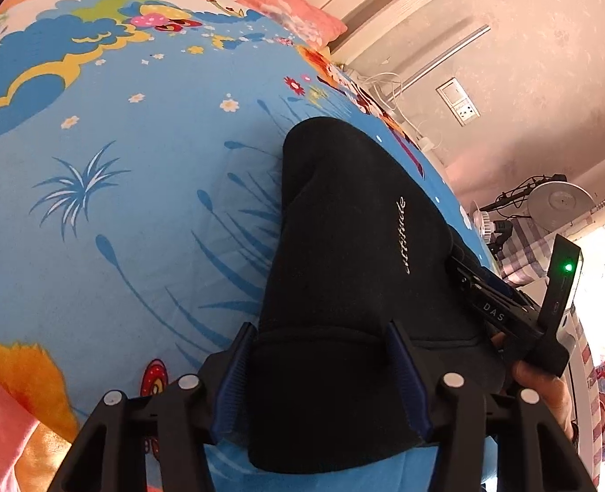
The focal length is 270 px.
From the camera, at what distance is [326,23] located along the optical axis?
558mm

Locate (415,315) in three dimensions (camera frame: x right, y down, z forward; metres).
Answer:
(0.065, 0.040, 0.146)

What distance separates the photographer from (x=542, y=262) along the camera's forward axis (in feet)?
1.885

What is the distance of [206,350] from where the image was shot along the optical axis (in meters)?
0.106

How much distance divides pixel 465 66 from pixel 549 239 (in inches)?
24.76

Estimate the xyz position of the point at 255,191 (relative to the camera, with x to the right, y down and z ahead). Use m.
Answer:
(-0.029, -0.034, 0.167)

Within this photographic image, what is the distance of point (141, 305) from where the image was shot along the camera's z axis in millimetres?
96

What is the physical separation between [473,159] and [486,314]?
36.38 inches

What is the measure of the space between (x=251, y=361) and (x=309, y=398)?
26 mm

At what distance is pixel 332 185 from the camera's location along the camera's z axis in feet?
0.451

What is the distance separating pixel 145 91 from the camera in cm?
14.7

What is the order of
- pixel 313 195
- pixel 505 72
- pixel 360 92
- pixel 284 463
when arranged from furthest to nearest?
pixel 505 72
pixel 360 92
pixel 313 195
pixel 284 463

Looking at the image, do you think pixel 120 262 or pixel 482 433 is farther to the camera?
pixel 120 262

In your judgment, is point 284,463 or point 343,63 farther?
point 343,63

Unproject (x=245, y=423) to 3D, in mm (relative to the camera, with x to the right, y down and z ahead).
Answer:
(-25, 73, 95)

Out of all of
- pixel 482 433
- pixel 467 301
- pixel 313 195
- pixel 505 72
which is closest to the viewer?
pixel 482 433

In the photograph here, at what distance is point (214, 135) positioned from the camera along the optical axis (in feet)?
0.548

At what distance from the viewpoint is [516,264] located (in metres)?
0.666

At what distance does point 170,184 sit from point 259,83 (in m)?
0.172

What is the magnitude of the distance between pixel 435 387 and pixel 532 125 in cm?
112.8

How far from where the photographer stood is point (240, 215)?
151mm

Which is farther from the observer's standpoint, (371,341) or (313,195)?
(313,195)

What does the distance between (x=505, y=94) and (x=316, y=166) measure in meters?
0.985
